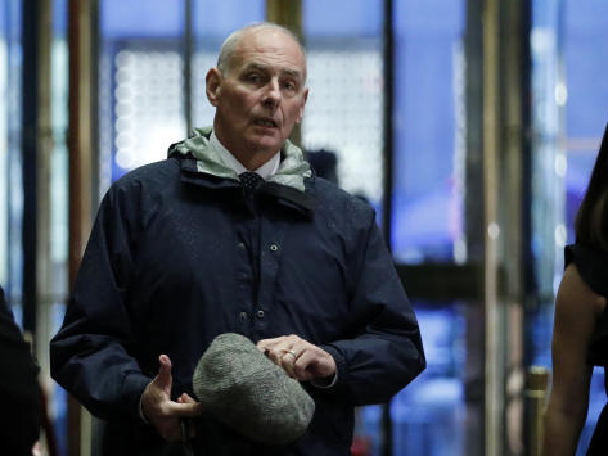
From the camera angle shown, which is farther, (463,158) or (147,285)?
(463,158)

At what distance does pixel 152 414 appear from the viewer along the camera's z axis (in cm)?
677

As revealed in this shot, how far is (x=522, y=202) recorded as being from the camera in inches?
556

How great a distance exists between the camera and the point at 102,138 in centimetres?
1411

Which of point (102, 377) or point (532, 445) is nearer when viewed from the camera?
point (102, 377)

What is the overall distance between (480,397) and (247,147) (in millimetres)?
6836

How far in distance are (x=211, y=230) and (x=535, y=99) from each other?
6957 millimetres

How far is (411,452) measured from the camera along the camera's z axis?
14179mm

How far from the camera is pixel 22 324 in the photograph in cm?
1421

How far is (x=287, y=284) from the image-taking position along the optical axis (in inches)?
284

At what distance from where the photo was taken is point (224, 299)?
23.6 feet

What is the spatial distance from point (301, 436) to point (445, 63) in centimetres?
737

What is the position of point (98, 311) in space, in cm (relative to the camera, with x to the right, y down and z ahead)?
(-42, 17, 717)

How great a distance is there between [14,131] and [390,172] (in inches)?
64.4

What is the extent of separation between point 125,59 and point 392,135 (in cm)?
115

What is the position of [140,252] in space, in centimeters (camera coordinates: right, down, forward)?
(-34, 5, 730)

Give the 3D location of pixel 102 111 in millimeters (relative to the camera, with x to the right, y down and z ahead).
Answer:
(-821, -476, 14125)

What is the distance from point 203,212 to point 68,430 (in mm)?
6578

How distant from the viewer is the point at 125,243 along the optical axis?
7289 mm

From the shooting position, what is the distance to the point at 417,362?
7355mm

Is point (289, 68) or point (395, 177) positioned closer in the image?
point (289, 68)
